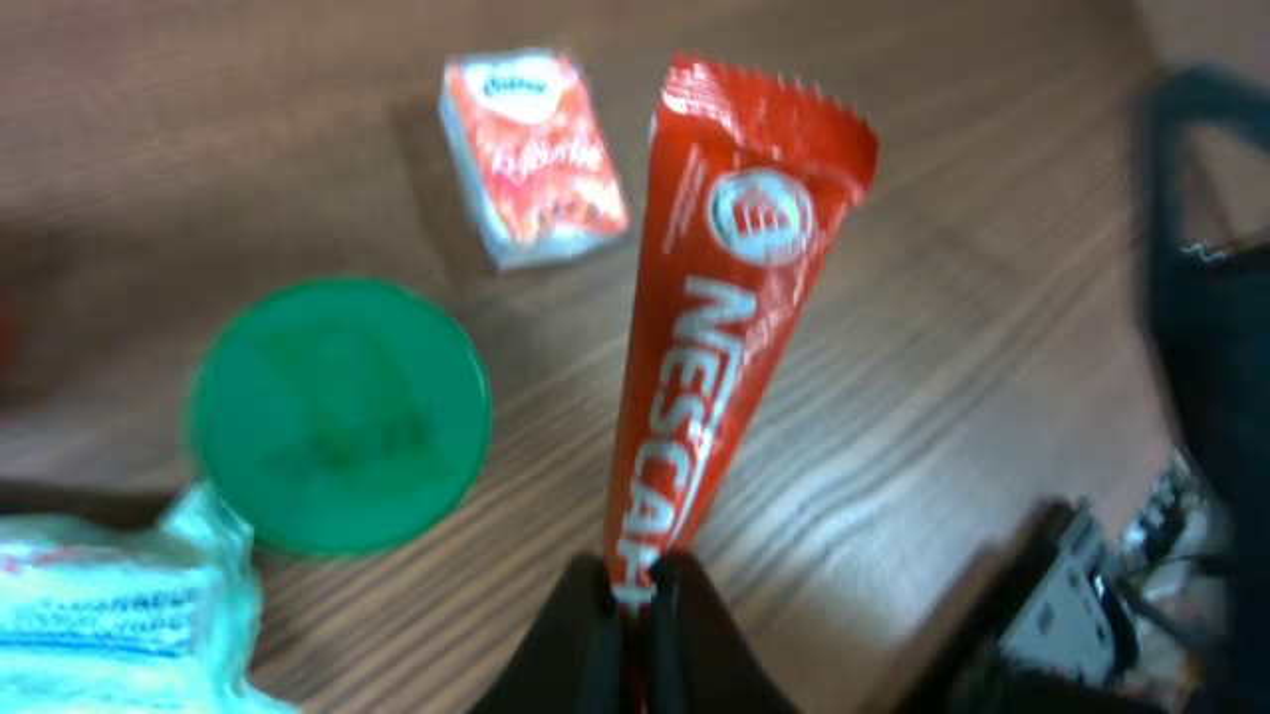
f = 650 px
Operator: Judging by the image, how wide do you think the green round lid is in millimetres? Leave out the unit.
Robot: 63
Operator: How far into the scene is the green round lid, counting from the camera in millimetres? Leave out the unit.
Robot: 150
